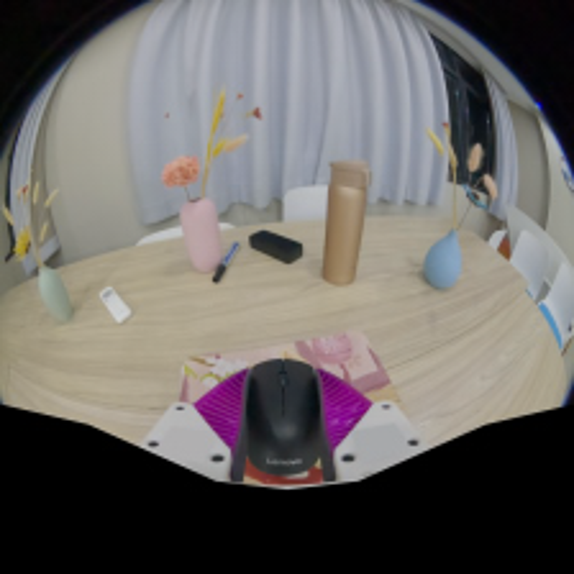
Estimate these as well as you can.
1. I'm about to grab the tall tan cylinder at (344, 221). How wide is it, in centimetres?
About 5.7 centimetres
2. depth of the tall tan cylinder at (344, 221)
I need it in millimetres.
About 326 millimetres
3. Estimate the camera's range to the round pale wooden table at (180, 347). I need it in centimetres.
About 28.9 centimetres
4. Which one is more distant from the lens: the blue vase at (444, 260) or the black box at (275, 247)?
The black box
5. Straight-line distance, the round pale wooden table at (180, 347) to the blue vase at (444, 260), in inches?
About 18.5 inches
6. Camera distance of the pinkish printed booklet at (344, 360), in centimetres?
About 27.2 centimetres
